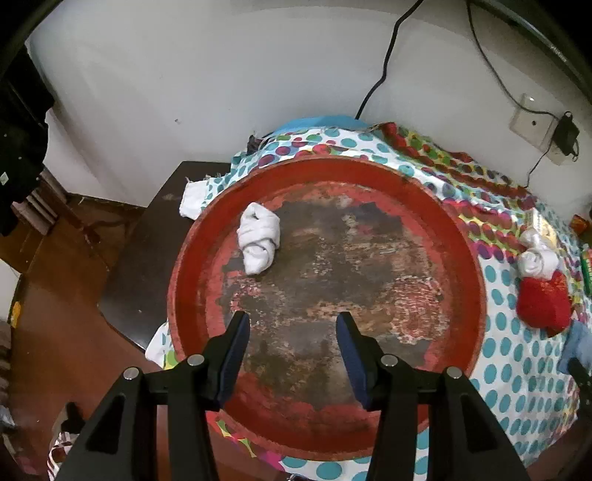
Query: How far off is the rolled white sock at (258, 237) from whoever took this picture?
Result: 219 millimetres
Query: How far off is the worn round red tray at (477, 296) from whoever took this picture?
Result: 174 millimetres
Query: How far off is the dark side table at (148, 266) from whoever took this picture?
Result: 426 millimetres
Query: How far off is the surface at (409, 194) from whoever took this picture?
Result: 254 millimetres
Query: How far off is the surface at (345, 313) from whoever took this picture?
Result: 113 millimetres
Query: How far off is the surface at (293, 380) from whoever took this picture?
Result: 187 millimetres
